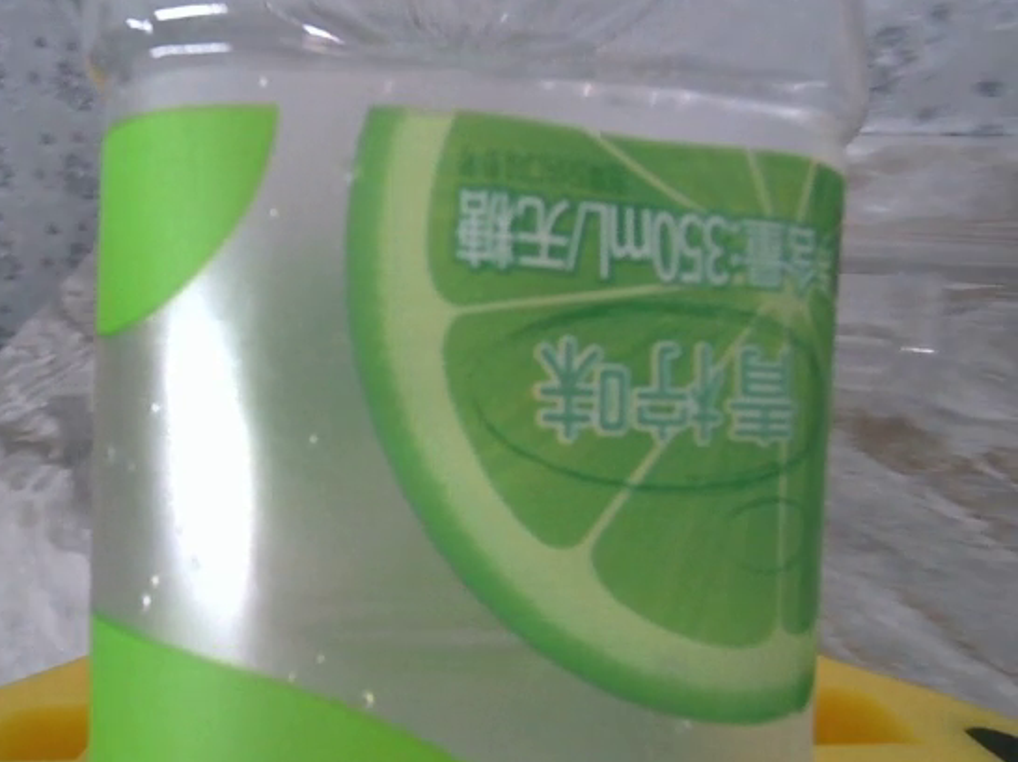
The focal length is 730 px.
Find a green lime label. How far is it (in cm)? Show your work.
Location: (593, 315)
Edges: (568, 668), (601, 134)
Apparent size = √((601 - 568)² + (668 - 134)²) = 535 px
Physical size ≈ 4.0 cm
Depth = focal length · physical size / apparent size = 730 · 4.0 / 535 = 5.5 cm
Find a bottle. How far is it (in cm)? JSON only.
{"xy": [468, 254], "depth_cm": 5.3}
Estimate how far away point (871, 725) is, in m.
0.06
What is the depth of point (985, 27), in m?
0.39
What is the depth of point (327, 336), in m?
0.05
